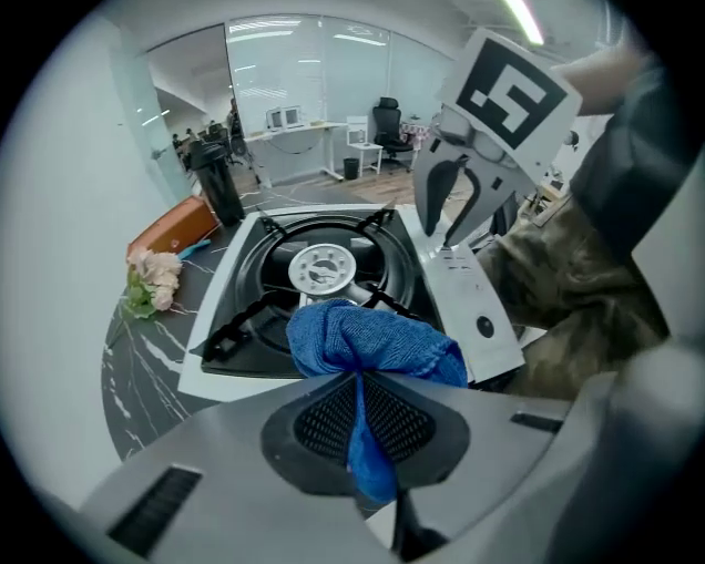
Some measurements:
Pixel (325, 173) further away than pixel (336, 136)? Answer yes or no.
Yes.
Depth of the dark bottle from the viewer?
290 millimetres.
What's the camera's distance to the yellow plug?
I can't find the yellow plug in this picture.
